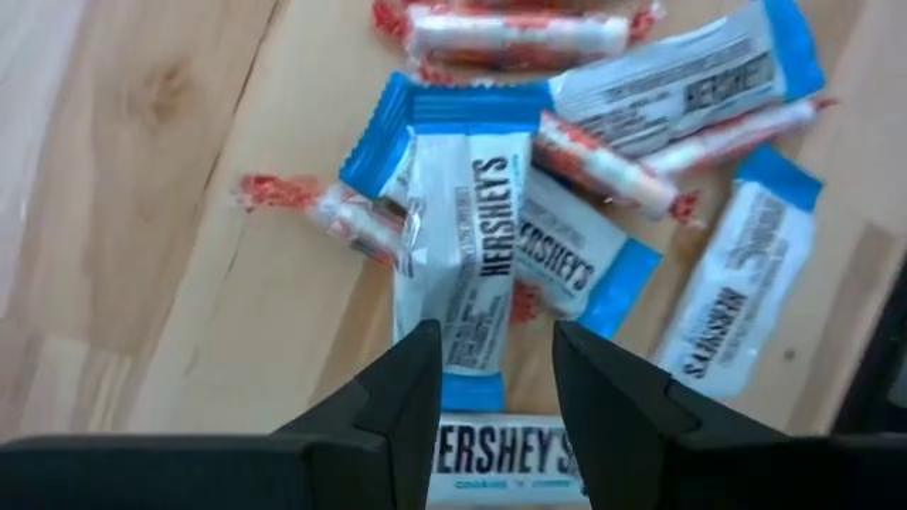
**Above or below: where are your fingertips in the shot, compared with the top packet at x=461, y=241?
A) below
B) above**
A

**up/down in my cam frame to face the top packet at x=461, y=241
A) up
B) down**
A

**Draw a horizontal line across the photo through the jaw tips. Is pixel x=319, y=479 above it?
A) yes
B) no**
B

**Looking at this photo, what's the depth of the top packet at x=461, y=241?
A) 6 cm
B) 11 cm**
B

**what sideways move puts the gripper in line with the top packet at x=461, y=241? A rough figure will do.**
Left by 1 cm

